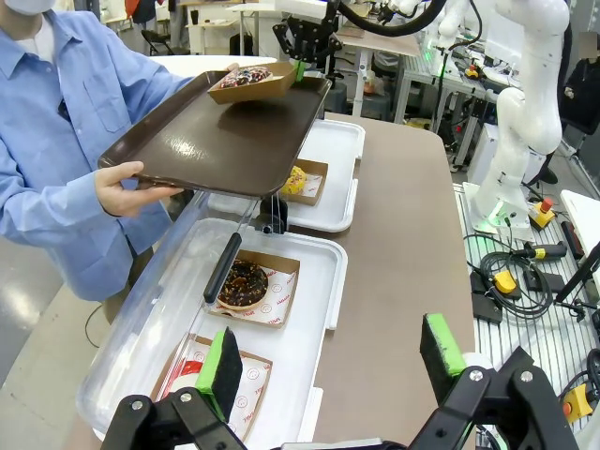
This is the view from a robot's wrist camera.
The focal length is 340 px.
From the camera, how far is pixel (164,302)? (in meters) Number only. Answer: 0.532
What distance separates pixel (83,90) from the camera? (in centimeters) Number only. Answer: 49.4
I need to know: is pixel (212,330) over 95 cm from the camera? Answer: no
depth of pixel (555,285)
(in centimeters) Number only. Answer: 93.0
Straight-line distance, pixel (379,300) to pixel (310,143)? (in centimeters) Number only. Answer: 56.9
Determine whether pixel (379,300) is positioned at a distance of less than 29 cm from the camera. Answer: no
